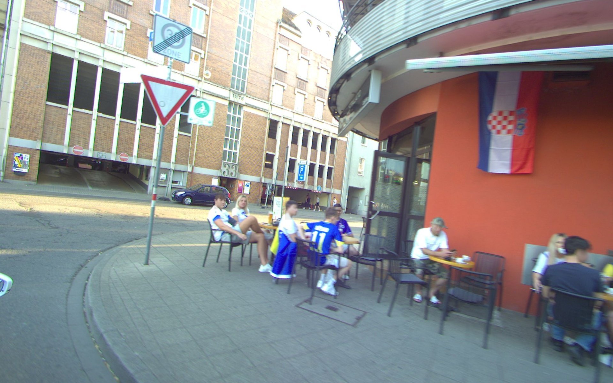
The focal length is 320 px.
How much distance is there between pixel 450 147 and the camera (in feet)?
18.9

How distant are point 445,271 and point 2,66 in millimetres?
25048

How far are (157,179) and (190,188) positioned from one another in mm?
3489

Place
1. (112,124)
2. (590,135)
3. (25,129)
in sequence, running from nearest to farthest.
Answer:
(590,135), (25,129), (112,124)

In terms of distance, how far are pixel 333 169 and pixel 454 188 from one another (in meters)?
29.8

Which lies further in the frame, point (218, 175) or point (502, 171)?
point (218, 175)

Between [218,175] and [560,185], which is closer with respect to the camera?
[560,185]

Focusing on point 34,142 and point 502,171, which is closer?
point 502,171

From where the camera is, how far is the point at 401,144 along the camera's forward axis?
808 cm

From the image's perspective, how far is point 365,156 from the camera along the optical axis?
3797 centimetres

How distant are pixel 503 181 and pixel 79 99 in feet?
119

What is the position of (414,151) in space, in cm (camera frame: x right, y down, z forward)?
(233, -104, 691)

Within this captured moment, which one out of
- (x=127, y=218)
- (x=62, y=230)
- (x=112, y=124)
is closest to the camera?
(x=62, y=230)

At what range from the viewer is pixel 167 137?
24.0 m

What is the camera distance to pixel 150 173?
77.4 feet

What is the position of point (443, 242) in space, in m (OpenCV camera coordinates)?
(2.13, 0.64, 4.95)

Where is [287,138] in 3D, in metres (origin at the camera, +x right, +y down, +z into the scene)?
(-2.00, -5.83, 31.11)

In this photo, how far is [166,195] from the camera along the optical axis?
72.3ft

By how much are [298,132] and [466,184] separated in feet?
99.1

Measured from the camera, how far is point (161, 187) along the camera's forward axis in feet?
78.9

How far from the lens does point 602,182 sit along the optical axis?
450 centimetres

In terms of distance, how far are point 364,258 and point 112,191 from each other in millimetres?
22958

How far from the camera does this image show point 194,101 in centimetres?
516
